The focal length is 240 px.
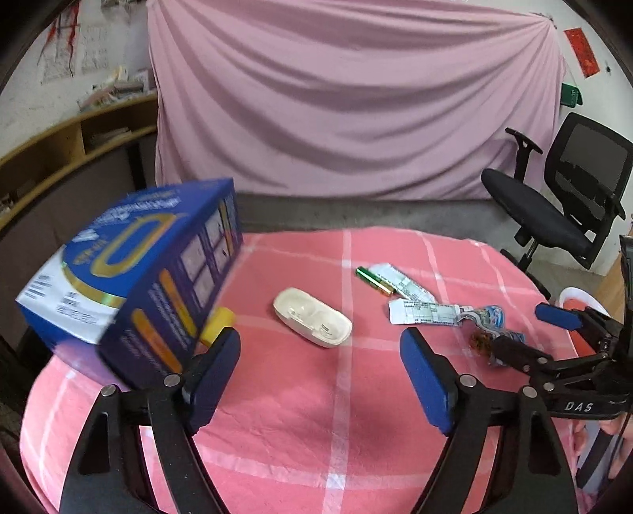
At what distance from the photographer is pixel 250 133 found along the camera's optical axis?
795 millimetres

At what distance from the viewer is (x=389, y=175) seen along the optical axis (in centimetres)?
88.6

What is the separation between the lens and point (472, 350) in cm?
15.3

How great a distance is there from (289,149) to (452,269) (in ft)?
2.602

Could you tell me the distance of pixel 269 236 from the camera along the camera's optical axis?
0.259 metres

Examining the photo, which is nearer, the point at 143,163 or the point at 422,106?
the point at 422,106

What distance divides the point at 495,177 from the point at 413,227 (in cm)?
51.1

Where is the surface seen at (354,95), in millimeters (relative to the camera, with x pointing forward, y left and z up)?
(708, -134, 616)

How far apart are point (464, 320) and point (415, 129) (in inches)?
33.99

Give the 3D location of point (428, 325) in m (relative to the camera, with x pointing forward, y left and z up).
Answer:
(0.174, -0.088, -0.047)

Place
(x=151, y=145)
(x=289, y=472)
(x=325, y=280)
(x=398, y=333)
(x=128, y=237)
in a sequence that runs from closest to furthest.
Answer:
(x=289, y=472) < (x=128, y=237) < (x=398, y=333) < (x=325, y=280) < (x=151, y=145)

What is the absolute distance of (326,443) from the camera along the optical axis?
0.326 ft

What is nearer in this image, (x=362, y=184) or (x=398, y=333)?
(x=398, y=333)

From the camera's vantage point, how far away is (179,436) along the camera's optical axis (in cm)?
4.2

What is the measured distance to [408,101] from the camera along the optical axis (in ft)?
2.304

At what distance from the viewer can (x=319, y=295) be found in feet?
0.626

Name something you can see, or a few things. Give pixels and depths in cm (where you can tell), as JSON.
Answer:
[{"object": "black office chair", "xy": [564, 200]}, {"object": "open cream earbud case", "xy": [311, 315], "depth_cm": 15.6}, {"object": "pink sheet", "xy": [348, 99], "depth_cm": 71.9}, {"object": "big blue box", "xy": [135, 269], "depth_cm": 8.8}]

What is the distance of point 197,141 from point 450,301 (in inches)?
38.64
